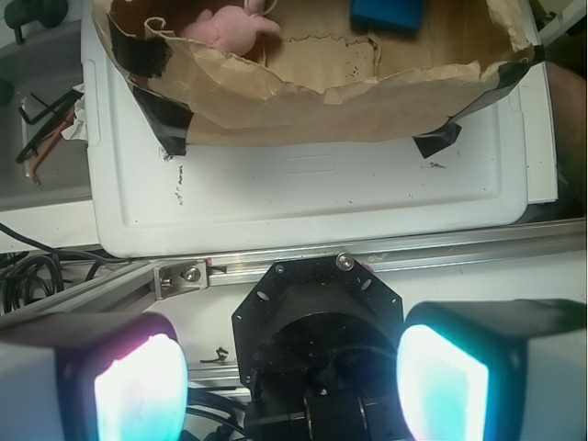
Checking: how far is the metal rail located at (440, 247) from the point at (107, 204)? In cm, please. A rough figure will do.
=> 31 cm
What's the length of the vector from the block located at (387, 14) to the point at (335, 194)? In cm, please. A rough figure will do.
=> 17 cm
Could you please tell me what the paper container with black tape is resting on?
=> The paper container is on the white plastic lid.
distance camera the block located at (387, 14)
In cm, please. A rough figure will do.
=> 26 cm
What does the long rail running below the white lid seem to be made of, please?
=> Silvery metal, likely aluminium
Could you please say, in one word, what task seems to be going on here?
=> Sorting
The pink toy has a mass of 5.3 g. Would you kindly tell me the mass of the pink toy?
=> The pink toy has a mass of 5.3 g.
